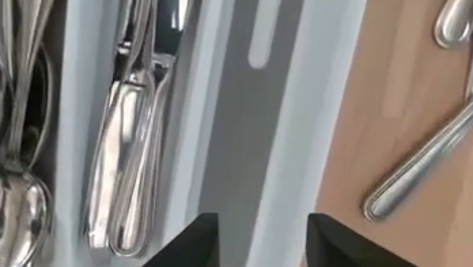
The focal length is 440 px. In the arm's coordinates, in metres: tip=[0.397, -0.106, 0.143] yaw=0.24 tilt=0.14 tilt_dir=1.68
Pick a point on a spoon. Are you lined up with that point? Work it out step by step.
Spoon: at (10, 210)
Going straight down, the gripper lands at: (234, 141)
Error right in the picture: about -0.113 m
Error up in the picture: about -0.028 m
Picture right, in the arm's axes = (cos(yaw), sin(yaw)) = (cos(0.24), sin(0.24)) = (0.971, 0.238)
Picture up, in the arm's axes = (-sin(yaw), cos(yaw)) = (-0.238, 0.971)
Move = error right * picture right + error up * picture up = -0.113 * (0.971, 0.238) + (-0.028) * (-0.238, 0.971) = (-0.103, -0.054) m
Goal = tip + move = (0.397, -0.106) + (-0.103, -0.054) = (0.294, -0.160) m
Length of the move = sqrt((-0.103)^2 + (-0.054)^2) = 0.116 m
Lined up (within 0.02 m)? 0.116 >= 0.02, so no
